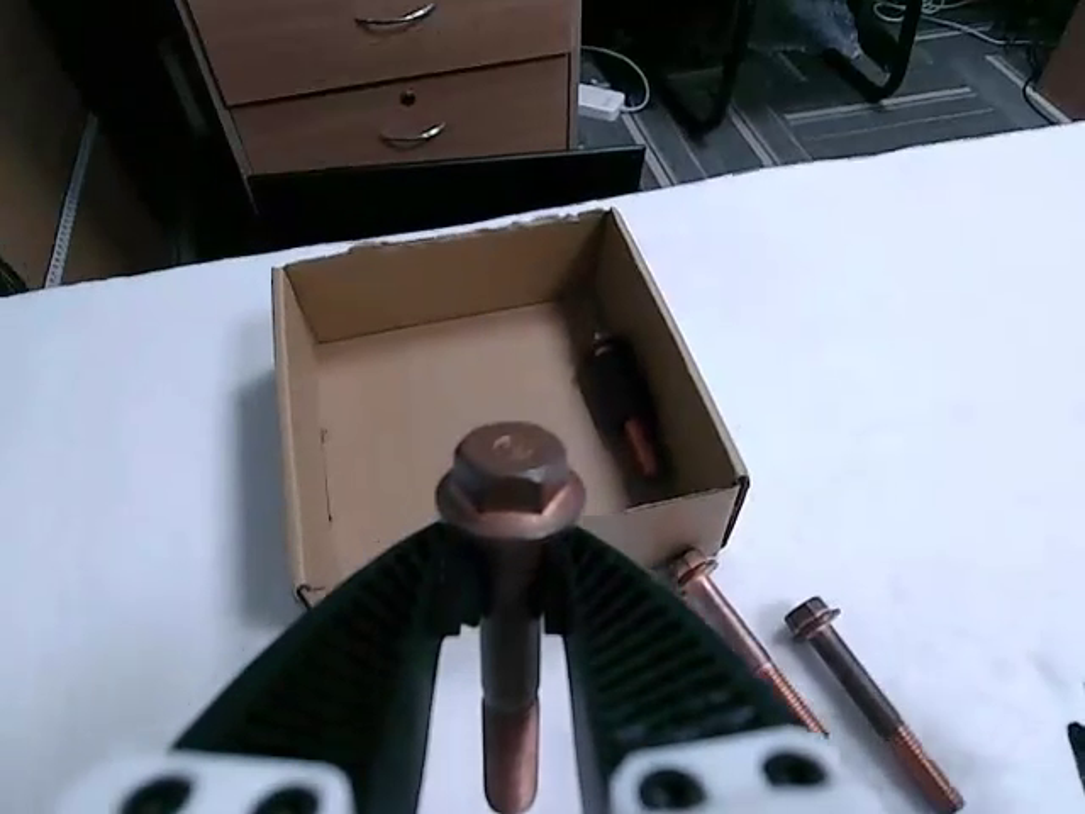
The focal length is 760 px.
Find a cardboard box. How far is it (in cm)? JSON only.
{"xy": [416, 343], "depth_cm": 36.7}
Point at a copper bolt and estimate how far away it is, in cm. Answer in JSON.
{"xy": [811, 619], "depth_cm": 26.9}
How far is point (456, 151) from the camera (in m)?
1.220
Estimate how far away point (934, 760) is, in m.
0.253
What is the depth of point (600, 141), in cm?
173.5
